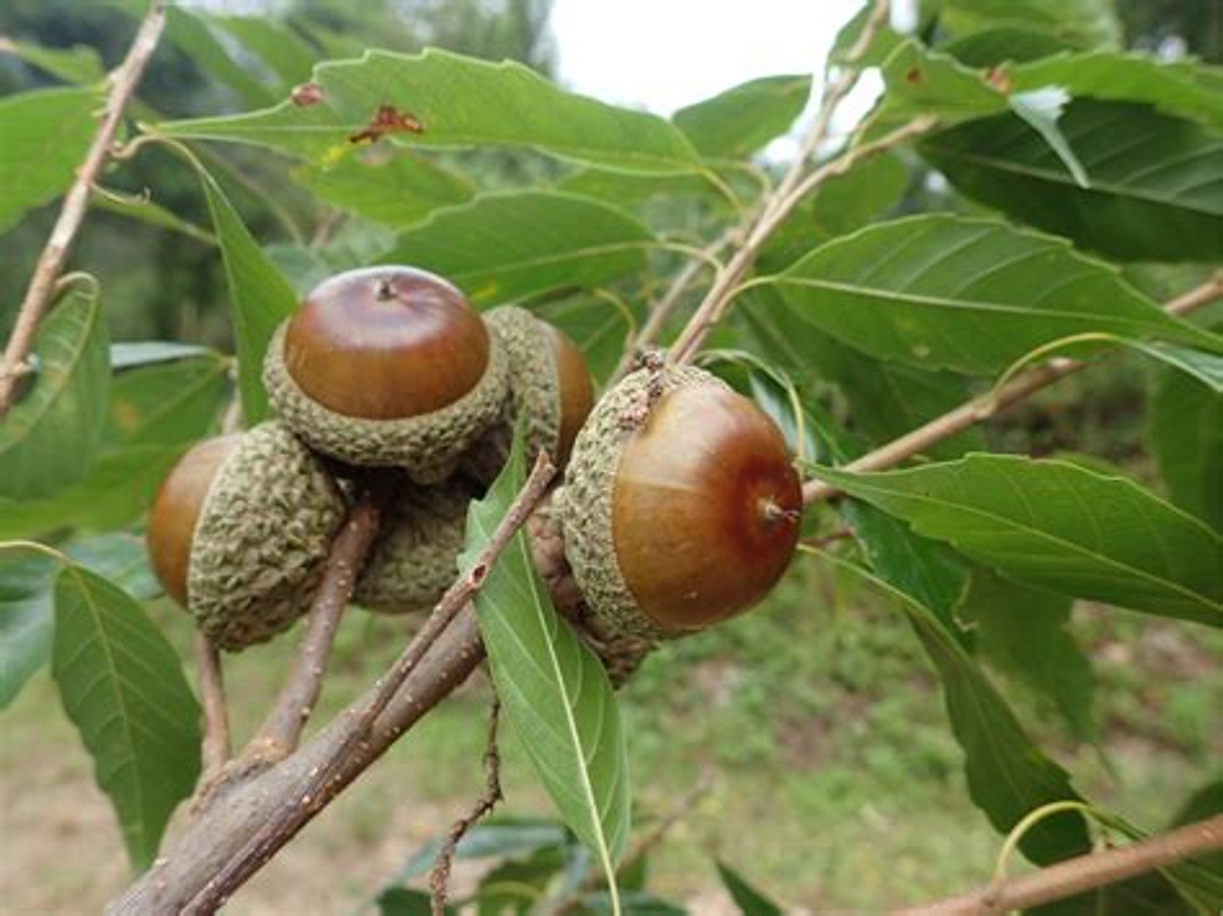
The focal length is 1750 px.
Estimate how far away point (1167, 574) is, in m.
0.14
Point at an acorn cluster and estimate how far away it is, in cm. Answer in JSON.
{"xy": [442, 442], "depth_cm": 14.8}
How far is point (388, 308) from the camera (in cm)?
14.9
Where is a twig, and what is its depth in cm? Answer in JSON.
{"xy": [318, 633], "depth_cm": 14.4}
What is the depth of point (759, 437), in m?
0.13
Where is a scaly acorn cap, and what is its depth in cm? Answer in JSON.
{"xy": [599, 496], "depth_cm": 13.3}
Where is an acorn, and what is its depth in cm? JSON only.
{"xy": [677, 504], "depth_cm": 13.2}
